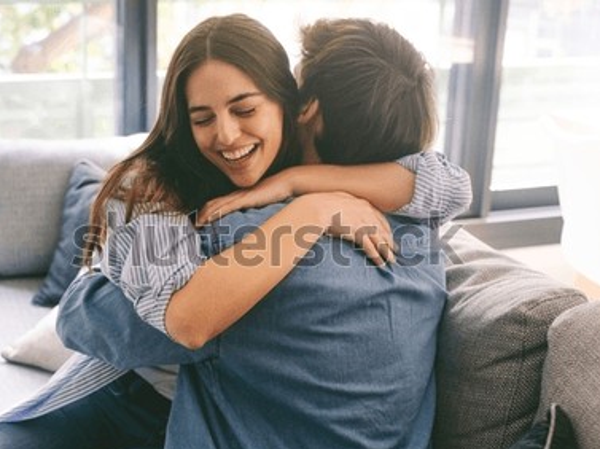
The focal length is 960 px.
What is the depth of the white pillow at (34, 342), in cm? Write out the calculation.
Opposite edges: (1, 356), (57, 309)
Physical size ≈ 13.9 cm
Size in the image = √((57 − 1)² + (356 − 309)²) = 73 px
Depth = focal length × physical size ÷ size in the image = 960 × 13.9 ÷ 73 = 182.8 cm
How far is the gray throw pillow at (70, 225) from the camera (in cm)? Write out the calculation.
Opposite edges: (93, 161), (48, 307)
Physical size ≈ 33.0 cm
Size in the image = √((93 − 48)² + (307 − 161)²) = 153 px
Depth = focal length × physical size ÷ size in the image = 960 × 33.0 ÷ 153 = 207.1 cm
